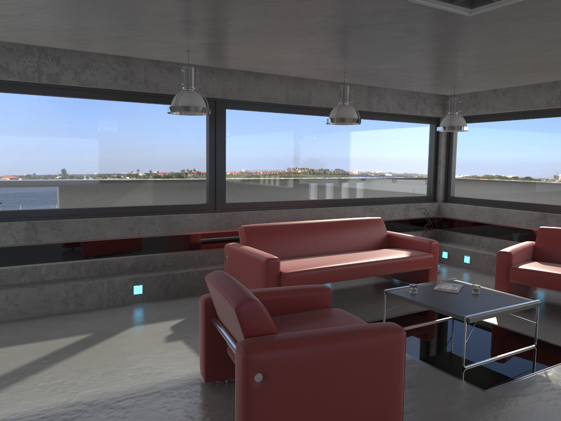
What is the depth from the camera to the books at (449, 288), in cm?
484.3
